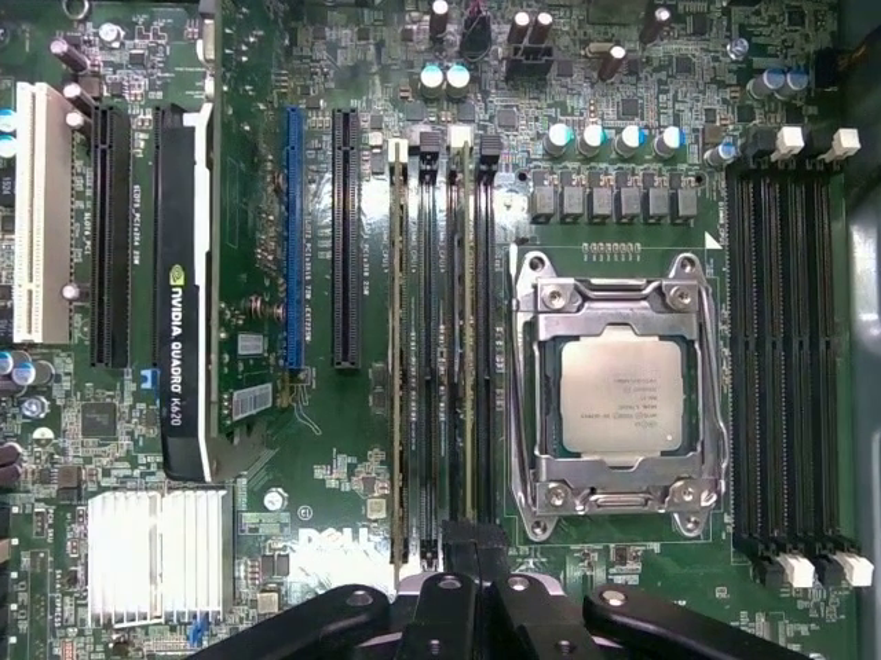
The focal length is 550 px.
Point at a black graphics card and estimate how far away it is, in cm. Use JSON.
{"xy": [186, 275], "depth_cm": 12.3}
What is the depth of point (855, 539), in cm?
19.5
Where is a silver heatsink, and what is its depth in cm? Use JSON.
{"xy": [153, 552], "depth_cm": 17.9}
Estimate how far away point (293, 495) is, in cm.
19.1
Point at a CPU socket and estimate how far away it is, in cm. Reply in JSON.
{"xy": [620, 399], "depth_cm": 18.9}
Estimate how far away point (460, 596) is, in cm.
10.7
